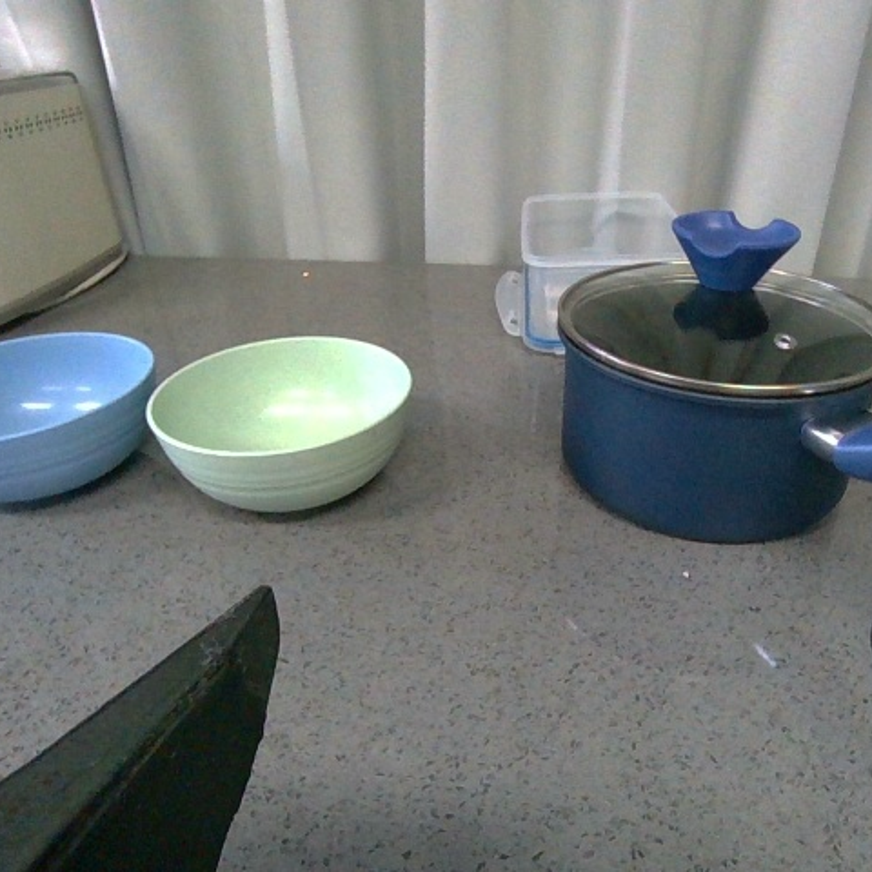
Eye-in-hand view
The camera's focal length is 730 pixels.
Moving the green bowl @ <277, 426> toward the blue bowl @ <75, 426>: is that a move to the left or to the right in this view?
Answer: left
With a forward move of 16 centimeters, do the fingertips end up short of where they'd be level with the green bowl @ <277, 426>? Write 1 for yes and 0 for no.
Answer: 1
